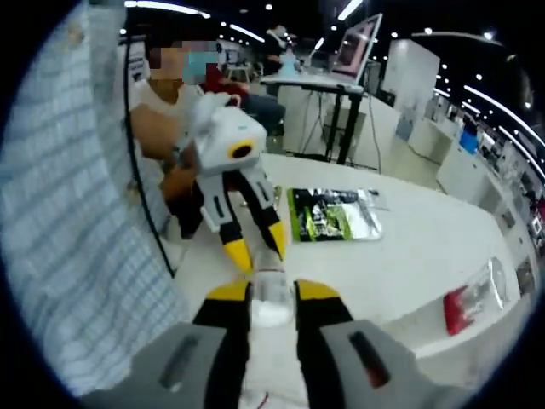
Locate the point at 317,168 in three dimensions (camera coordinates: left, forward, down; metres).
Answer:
(-0.102, 0.396, -0.081)

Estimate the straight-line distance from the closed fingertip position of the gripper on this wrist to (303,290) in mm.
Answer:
32

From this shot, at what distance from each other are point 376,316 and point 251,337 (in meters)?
0.16

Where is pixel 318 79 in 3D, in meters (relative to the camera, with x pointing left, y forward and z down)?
(-0.121, 0.376, -0.327)

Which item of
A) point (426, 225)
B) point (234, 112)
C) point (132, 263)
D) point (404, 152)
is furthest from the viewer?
point (404, 152)

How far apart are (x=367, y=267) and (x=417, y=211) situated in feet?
0.78

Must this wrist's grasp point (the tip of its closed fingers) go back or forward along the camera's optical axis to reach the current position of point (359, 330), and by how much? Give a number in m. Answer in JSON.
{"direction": "back", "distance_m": 0.075}

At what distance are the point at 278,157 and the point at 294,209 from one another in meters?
0.17

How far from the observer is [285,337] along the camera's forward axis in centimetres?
15.7

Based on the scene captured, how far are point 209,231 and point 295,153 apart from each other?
165.6 centimetres

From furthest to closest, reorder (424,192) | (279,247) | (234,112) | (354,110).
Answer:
(354,110) > (424,192) > (279,247) > (234,112)

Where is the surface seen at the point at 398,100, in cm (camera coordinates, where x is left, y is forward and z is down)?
(-247.3, 243.7, -203.0)

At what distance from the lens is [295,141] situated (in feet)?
5.67

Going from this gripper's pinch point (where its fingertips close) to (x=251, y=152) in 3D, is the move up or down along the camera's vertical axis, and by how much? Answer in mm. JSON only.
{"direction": "up", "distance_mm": 111}

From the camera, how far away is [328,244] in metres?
0.25

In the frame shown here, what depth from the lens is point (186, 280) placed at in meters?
0.20

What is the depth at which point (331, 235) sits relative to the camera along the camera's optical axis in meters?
0.26

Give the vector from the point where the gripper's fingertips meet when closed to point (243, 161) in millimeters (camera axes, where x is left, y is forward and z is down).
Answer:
(44, 71, -104)

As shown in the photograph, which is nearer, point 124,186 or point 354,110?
point 124,186

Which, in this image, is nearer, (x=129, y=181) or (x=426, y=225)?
(x=129, y=181)

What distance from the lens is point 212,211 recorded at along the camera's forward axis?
0.19 m

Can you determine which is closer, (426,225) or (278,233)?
(278,233)

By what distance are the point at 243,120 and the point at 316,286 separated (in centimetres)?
16.1

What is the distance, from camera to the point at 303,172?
37.7cm

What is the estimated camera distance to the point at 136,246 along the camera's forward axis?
0.319 feet

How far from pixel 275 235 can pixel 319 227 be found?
8.9 cm

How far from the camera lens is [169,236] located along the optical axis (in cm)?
24.0
